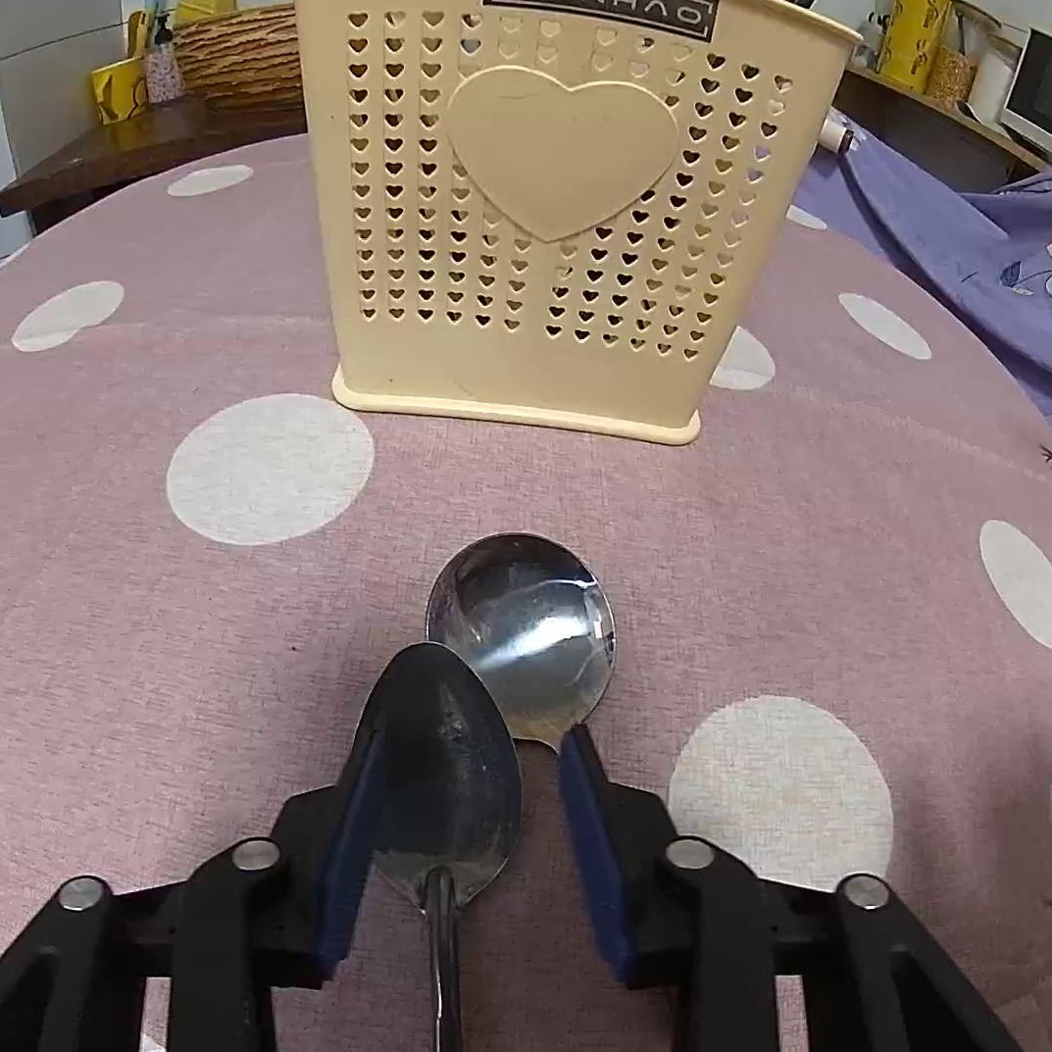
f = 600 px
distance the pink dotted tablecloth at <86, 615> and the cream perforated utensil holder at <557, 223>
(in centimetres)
17.2 cm
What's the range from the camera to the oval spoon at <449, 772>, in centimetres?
11.6 cm
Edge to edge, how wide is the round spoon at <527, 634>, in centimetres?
4.9 cm
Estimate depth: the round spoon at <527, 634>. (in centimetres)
13.3 cm
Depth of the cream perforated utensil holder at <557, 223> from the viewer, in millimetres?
139 mm
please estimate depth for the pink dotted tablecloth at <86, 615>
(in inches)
5.9 in
